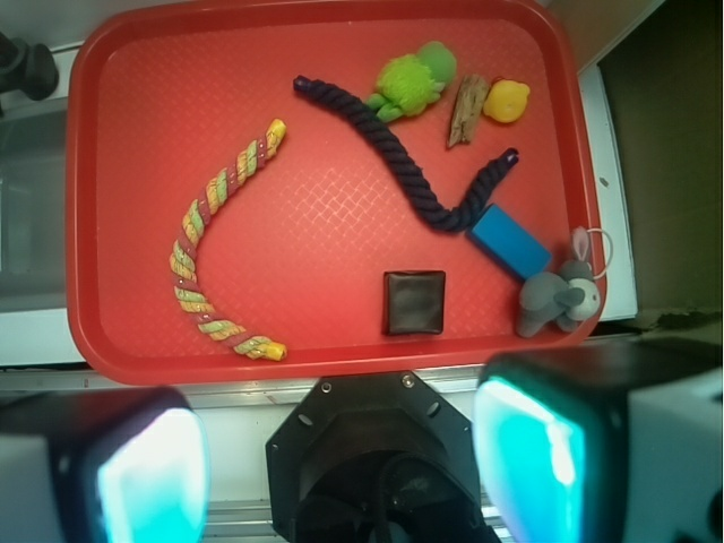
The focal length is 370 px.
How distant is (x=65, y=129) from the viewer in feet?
0.956

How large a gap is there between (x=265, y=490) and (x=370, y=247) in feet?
0.660

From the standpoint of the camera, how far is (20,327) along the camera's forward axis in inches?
11.05

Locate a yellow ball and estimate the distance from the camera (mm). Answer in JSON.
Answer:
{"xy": [506, 101], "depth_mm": 276}

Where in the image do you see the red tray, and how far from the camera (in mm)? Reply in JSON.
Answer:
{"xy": [113, 137], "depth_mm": 288}

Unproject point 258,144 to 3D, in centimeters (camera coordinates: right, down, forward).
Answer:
(-6.4, -9.9, 27.5)

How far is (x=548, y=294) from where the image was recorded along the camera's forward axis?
249 millimetres

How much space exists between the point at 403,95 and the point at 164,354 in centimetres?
26.4

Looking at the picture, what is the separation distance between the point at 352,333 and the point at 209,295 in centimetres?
11.1

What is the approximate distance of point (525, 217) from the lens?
0.954 feet

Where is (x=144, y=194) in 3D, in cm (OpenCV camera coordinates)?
(-15.6, -6.5, 28.5)

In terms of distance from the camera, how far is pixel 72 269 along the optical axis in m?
0.267

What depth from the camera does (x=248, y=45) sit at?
11.68 inches

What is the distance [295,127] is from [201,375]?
0.201 meters

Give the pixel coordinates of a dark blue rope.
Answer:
(401, 157)

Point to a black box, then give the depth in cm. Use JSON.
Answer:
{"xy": [413, 303], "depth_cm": 26.4}

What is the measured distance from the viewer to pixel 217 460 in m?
0.276

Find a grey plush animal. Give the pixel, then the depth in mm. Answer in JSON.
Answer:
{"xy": [556, 296], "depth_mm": 247}

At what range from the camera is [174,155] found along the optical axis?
28.8 cm

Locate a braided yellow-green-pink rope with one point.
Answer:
[191,231]
